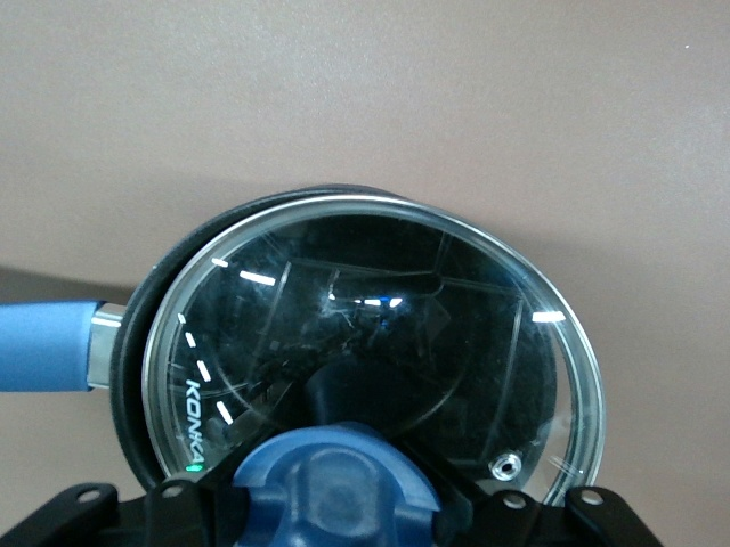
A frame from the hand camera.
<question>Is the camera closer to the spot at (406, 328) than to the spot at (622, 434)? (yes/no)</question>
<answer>yes</answer>
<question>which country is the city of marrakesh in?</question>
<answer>morocco</answer>
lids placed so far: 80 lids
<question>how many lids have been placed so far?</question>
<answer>80 lids</answer>
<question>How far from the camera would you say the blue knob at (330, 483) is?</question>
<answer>11.6 cm</answer>
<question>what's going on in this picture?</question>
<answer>a see-through lid with a blue knob sits a bit off-center on a dark pan with a blue handle, with black gripper parts at the bottom edge.</answer>
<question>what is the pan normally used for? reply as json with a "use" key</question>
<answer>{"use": "cooking food on a stove"}</answer>
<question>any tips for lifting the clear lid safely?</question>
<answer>hold the knob, keep it level</answer>
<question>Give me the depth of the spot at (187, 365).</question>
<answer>17.1 cm</answer>
